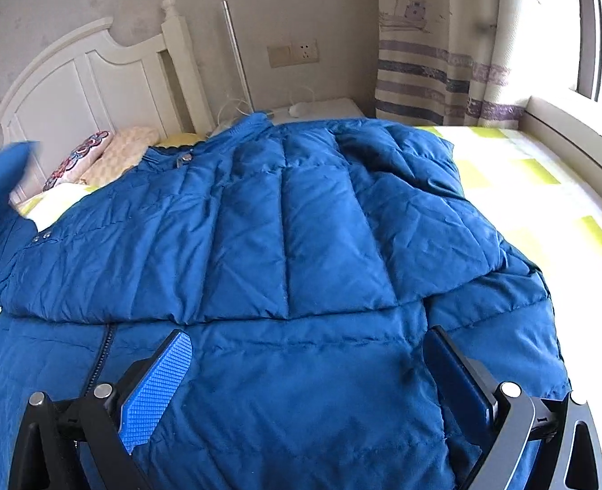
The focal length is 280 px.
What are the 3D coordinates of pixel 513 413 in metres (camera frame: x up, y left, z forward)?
(-0.045, -0.058, 0.049)

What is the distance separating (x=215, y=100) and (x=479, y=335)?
1109 mm

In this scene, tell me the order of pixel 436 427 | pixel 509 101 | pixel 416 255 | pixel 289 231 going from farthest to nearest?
pixel 509 101, pixel 289 231, pixel 416 255, pixel 436 427

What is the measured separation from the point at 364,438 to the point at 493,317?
8.2cm

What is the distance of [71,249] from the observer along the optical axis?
8.22 inches

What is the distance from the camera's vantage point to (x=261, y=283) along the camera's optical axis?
14.6 centimetres

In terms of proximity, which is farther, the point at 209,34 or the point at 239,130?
the point at 209,34

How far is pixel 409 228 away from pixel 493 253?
0.164 feet

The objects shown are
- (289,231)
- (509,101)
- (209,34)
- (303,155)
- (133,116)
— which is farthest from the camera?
(133,116)

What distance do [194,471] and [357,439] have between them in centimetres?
7.2

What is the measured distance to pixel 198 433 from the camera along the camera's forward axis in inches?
3.85

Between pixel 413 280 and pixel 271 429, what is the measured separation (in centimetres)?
9.6

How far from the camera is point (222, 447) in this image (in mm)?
93

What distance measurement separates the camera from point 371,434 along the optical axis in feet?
0.292

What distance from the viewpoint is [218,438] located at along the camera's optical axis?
96mm

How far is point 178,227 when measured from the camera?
191mm

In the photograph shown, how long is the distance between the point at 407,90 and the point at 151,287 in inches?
29.64

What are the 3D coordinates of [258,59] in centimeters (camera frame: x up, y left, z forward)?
(67.4, 15.8, 84.7)

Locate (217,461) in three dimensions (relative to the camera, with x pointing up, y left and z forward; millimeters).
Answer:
(-91, 37, 88)

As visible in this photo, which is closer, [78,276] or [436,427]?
[436,427]

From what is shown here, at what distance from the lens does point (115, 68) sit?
76.1 cm

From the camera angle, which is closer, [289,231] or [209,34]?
[289,231]

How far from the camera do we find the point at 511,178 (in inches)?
8.95
